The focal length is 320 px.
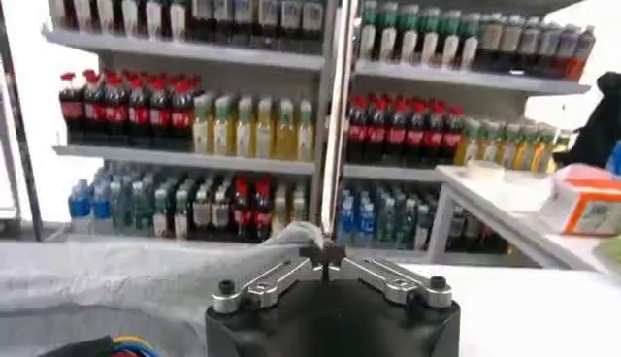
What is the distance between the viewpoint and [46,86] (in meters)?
1.606

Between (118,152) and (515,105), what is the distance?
1675 millimetres

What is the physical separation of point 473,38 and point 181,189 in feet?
3.839

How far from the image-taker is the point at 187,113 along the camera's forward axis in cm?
109.6

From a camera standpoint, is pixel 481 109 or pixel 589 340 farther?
pixel 481 109

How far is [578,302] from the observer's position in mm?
388

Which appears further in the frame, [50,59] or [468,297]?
[50,59]

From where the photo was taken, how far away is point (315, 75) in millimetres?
1402

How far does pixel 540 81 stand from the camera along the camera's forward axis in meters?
1.152

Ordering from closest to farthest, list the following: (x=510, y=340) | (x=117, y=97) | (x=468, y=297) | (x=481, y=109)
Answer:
(x=510, y=340) < (x=468, y=297) < (x=117, y=97) < (x=481, y=109)

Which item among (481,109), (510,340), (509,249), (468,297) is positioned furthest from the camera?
(481,109)

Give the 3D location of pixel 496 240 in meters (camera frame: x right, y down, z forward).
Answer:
(0.738, 0.225, 1.294)

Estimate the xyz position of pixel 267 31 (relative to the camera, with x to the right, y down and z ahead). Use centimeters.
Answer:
(-15.7, -51.0, 106.8)

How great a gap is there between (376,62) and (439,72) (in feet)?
0.748

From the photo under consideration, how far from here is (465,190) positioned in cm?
83.7

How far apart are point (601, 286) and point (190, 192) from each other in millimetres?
1167

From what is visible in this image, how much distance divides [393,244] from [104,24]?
49.49 inches

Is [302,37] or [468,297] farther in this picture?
[302,37]

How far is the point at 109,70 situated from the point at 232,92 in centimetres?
50.1

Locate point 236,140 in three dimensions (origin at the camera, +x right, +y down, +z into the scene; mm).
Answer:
(-276, -156, 1134)

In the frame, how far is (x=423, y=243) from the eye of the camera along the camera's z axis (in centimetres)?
125.5

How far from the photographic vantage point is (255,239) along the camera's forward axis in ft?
4.019

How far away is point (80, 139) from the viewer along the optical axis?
1.104 metres
